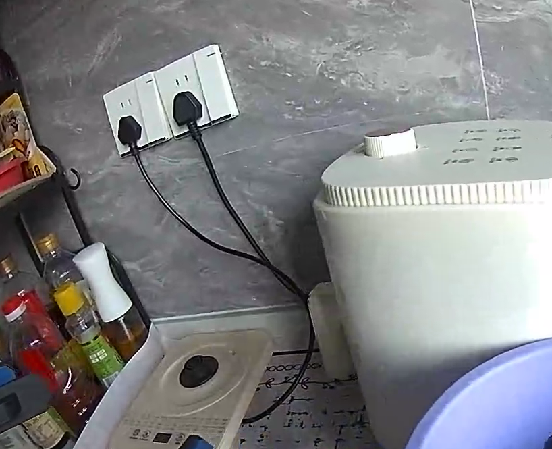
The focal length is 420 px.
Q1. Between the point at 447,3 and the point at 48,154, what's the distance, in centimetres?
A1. Approx. 53.0 cm.

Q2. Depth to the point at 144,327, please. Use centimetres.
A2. Approx. 58.5 cm.

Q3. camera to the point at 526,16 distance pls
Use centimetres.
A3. Approx. 31.8 cm.

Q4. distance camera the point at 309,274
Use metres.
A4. Approx. 0.510 m.

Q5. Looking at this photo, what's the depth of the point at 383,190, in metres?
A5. Approx. 0.215 m.

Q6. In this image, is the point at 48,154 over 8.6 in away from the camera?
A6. Yes.

